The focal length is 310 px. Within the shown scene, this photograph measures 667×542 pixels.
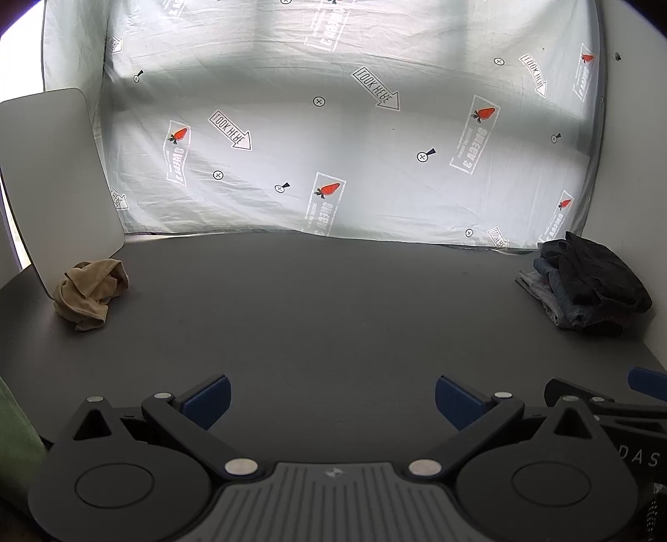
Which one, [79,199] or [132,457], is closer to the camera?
[132,457]

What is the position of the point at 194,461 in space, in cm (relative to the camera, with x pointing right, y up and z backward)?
(-3.2, -3.6, -6.0)

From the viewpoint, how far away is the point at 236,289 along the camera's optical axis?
0.667 metres

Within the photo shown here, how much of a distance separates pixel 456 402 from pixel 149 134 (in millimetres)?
1015

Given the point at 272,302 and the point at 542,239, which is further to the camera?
the point at 542,239

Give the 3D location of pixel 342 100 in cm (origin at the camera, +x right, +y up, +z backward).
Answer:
(2.4, 51.2, -66.6)

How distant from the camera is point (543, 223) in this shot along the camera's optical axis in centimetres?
89.9

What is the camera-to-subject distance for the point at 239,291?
664mm

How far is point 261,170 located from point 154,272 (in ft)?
1.300

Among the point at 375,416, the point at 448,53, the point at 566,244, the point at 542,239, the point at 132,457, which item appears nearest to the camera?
the point at 132,457

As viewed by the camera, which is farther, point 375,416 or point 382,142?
point 382,142

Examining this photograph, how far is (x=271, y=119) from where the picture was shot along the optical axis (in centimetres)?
69.9

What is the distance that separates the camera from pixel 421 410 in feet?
1.422

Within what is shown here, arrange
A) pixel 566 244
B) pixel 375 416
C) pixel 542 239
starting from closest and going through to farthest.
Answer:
pixel 375 416
pixel 566 244
pixel 542 239

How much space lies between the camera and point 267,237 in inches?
35.85

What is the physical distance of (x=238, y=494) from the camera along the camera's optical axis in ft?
0.169

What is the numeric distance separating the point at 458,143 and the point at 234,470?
0.864 metres

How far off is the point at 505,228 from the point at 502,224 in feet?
0.074

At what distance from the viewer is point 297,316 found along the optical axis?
1.983 ft

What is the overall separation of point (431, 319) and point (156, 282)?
2.096 feet

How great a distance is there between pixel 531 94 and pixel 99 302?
4.046ft

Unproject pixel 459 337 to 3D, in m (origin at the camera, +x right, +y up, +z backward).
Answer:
(0.249, -0.066, -0.577)

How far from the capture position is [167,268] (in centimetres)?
72.9
